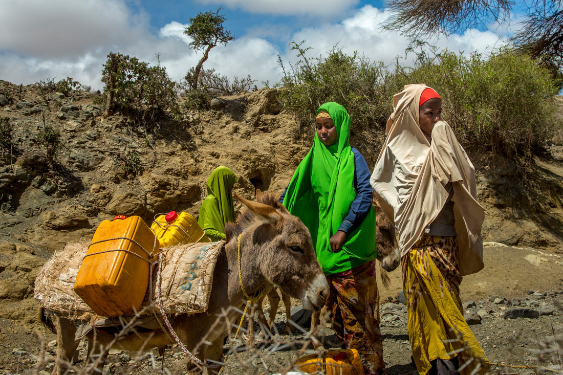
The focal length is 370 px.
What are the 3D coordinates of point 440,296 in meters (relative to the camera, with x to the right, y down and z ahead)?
(1.20, 0.82, 2.79)

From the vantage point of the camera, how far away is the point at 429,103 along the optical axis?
3.01m

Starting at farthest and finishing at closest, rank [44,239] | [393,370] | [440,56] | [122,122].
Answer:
1. [440,56]
2. [122,122]
3. [44,239]
4. [393,370]

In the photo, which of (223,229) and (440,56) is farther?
(440,56)

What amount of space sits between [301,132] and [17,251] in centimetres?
634

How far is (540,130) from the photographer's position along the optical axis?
10.7 metres

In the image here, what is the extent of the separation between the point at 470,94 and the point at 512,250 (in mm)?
3979

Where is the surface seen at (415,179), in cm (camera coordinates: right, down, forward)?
(108, -7, 299)

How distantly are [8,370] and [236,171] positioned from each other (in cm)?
510

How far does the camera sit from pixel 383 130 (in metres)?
9.97

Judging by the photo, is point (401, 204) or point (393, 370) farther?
point (393, 370)

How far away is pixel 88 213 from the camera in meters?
6.70

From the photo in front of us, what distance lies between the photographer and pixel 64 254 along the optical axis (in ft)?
10.8

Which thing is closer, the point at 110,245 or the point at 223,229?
the point at 110,245

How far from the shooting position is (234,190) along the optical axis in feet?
26.0

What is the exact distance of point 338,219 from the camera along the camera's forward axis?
338 centimetres

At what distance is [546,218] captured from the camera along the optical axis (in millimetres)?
9859

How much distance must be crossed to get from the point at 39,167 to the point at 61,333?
15.0 ft

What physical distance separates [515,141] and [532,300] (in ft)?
18.2

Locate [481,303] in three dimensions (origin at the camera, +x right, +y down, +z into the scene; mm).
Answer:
(3358, 1938, 6207)

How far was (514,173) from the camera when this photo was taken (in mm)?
10211

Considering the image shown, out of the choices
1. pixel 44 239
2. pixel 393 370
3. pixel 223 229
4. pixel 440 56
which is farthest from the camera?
pixel 440 56

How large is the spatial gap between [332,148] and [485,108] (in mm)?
7439
